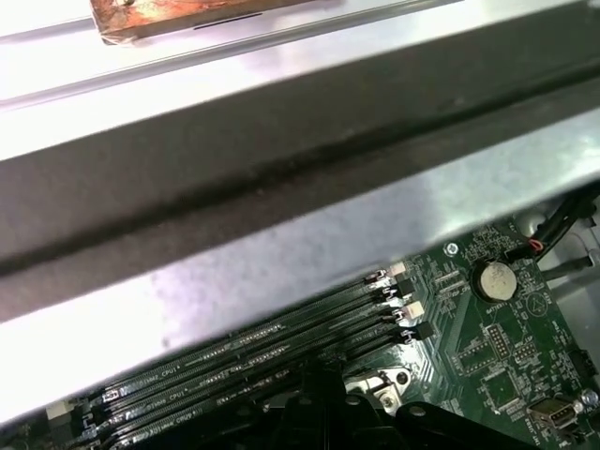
- Of the two, the spot at 478,299 and the case wall located at 282,244, which is closest to the camera?
- Of the spot at 478,299 and the case wall located at 282,244, the one in front from the camera's view is the case wall located at 282,244.
- Give the depth of the spot at 313,47 relative to the camera. [centimeters]
- Measured from the camera, the spot at 313,47 is 23.6 centimetres away.
- Distance of the case wall located at 282,244 relative to the spot at 58,20, in centimeters?
- The case wall located at 282,244 lies at a distance from the spot at 58,20 of about 26.3 centimetres.
